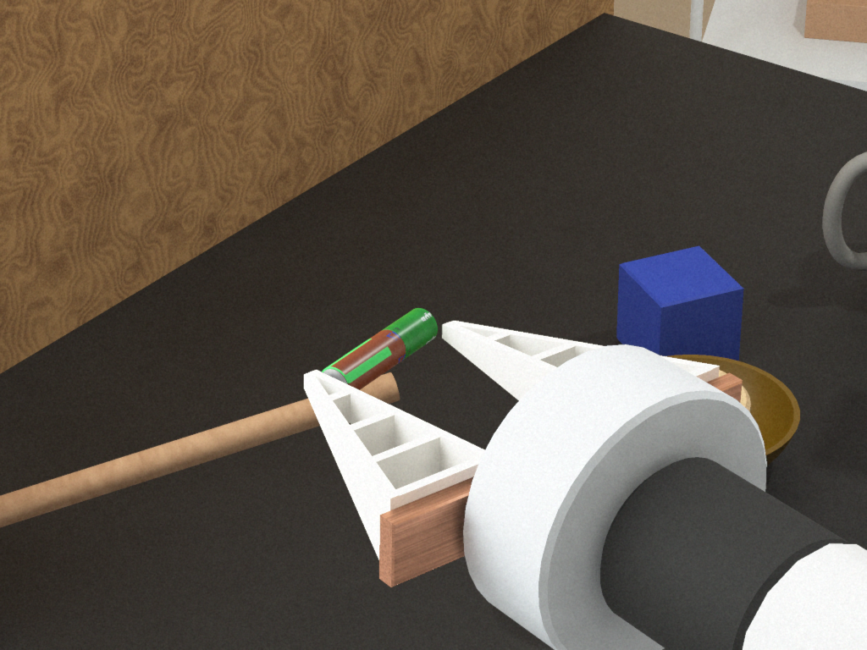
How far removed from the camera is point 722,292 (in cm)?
130.6

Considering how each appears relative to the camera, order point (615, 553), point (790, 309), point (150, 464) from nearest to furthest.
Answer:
point (615, 553) < point (150, 464) < point (790, 309)

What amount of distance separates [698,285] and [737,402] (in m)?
0.68

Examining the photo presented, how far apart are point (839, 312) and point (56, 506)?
0.54 metres

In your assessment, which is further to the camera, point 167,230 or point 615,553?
point 167,230

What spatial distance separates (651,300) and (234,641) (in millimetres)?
306

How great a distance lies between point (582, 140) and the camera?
1556mm

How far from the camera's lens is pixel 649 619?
60.9 centimetres

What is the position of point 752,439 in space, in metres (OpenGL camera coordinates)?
(0.082, -0.029, -0.643)

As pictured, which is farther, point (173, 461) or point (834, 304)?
point (834, 304)

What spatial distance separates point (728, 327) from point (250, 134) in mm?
309

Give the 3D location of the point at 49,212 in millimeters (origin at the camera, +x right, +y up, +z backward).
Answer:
(-203, 59, -1323)

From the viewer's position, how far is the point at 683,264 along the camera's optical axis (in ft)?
4.36

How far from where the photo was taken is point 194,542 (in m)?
1.20

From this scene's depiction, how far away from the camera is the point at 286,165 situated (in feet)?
4.85

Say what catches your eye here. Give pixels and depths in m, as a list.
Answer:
- battery (384,349): 0.708 m

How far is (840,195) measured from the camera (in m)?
1.34

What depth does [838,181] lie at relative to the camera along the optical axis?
134.1cm
